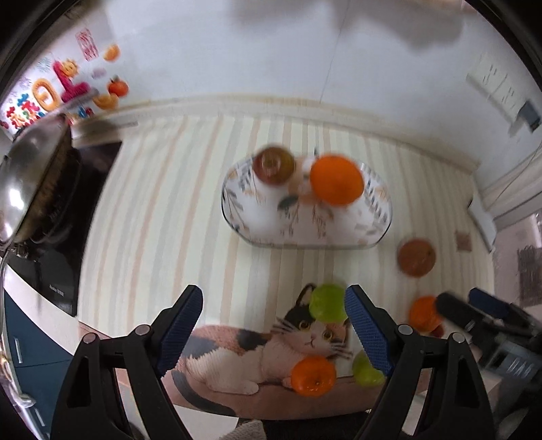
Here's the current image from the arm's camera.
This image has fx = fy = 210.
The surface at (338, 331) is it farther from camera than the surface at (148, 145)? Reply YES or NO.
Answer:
NO.
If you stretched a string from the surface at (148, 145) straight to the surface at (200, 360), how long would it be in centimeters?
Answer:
roughly 42.1 centimetres
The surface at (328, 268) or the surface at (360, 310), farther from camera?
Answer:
My answer is the surface at (328, 268).
